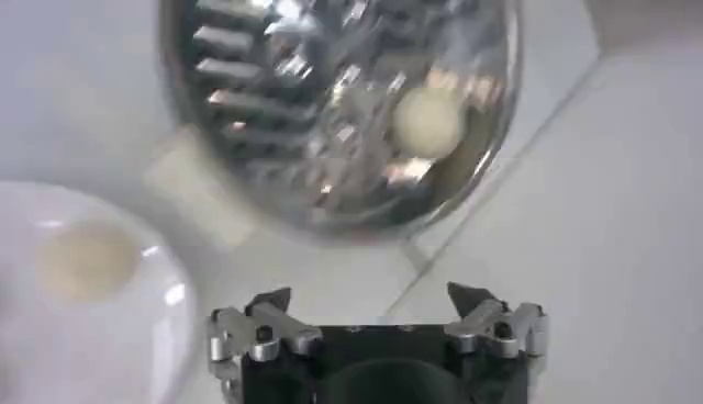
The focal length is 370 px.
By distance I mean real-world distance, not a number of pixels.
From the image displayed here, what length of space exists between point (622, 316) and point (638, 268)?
9.2cm

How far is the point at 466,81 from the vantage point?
1.224ft

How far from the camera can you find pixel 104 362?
398mm

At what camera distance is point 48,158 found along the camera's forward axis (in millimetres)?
351

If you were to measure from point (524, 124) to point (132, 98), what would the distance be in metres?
0.59

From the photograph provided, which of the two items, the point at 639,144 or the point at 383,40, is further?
the point at 639,144

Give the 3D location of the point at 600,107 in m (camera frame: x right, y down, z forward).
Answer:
(0.429, -0.179, 0.632)

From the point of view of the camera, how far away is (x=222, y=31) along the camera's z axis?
11.12 inches

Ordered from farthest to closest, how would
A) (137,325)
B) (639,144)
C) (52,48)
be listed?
1. (639,144)
2. (137,325)
3. (52,48)

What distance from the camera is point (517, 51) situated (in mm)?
339

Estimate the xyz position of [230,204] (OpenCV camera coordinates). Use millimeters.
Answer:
(-151, -5, 436)

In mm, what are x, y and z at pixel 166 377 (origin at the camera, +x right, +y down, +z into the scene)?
(-221, 196, 421)

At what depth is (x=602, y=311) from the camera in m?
0.56

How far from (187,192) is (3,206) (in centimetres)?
15.7

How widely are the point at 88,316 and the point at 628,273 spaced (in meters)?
0.71

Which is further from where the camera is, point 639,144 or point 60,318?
point 639,144

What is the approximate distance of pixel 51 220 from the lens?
35.5 cm

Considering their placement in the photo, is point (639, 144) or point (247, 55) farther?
point (639, 144)

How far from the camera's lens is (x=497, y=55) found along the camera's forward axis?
353mm

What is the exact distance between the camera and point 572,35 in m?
0.66

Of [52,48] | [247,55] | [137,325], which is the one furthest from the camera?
[137,325]

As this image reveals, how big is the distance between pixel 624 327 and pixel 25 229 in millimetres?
807

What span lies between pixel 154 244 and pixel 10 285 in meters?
0.13
